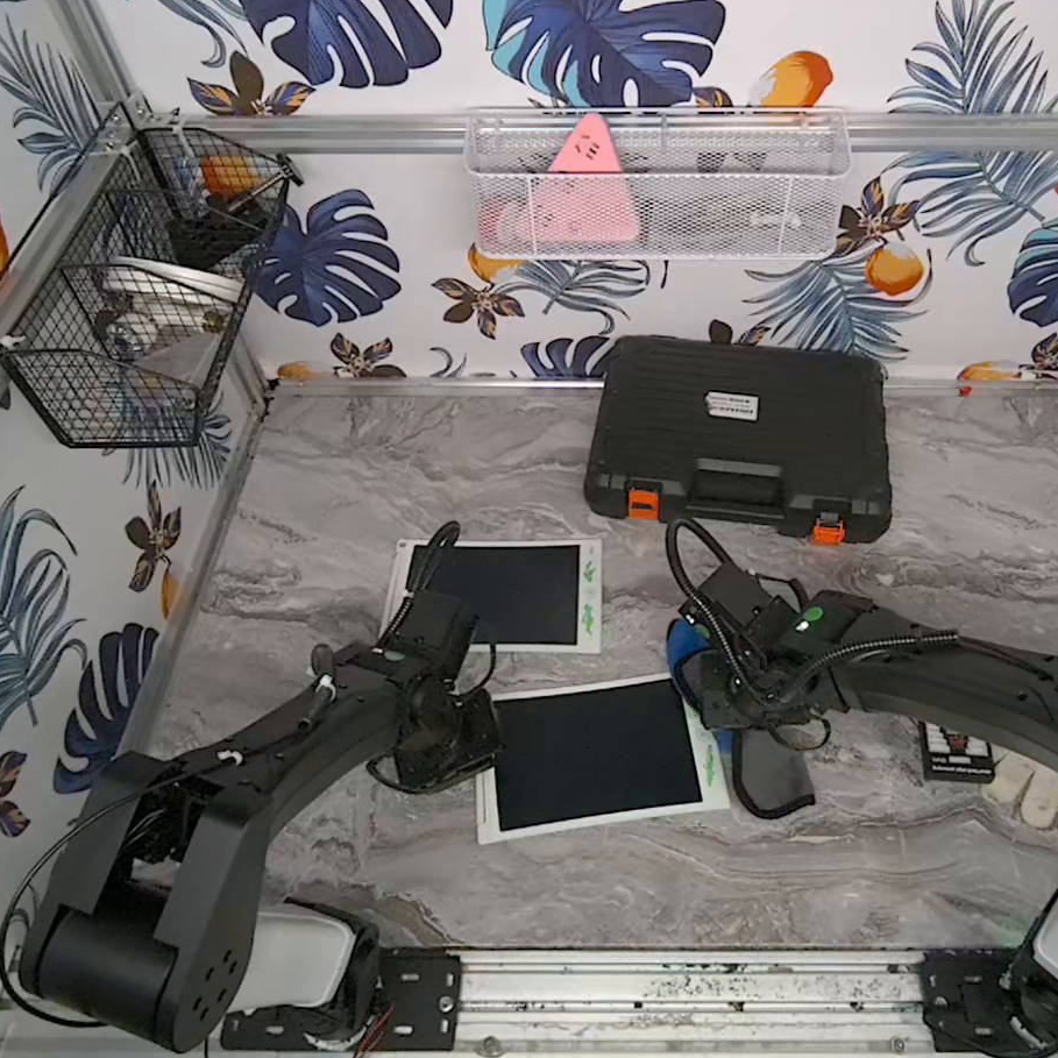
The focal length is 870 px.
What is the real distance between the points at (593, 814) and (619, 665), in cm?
17.1
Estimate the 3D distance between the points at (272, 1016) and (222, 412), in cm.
76.5
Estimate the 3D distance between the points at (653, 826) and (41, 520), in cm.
66.1
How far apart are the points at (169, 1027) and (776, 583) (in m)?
0.569
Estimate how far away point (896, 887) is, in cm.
82.7
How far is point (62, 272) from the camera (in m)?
0.788
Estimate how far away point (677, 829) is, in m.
0.860
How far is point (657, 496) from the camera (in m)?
1.046
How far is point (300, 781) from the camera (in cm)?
52.5
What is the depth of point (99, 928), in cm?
43.4
